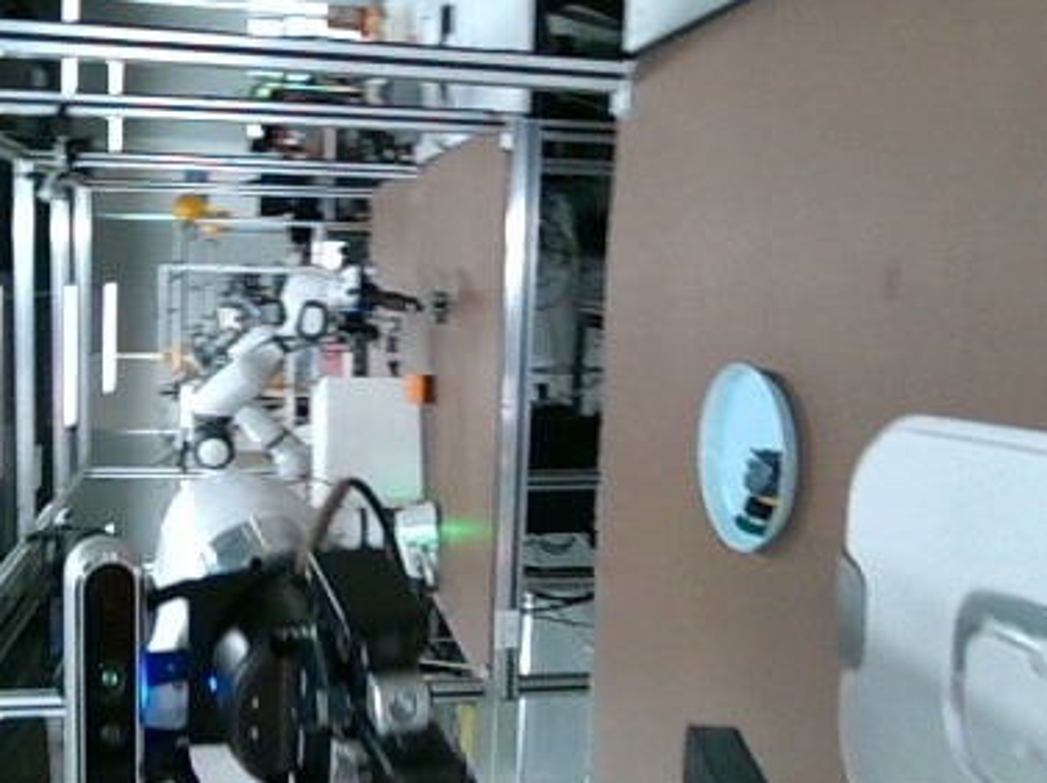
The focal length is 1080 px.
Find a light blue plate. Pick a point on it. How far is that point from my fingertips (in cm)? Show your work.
Where the fingertips would meet: at (374, 748), depth ≈ 16.4 cm
Light blue plate: at (745, 423), depth ≈ 107.6 cm
Forward = object depth - fingertip depth = 107.6 - 16.4 = 91.2 cm
Right of the fingertips ≈ 31.1 cm
Down from the fingertips ≈ 0.7 cm
Distance = √(forward² + right² + down²) = √(91.2² + 31.1² + 0.7²) = 96.4 cm
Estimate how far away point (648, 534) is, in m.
1.38
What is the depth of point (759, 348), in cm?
108.4
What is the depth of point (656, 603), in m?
1.34
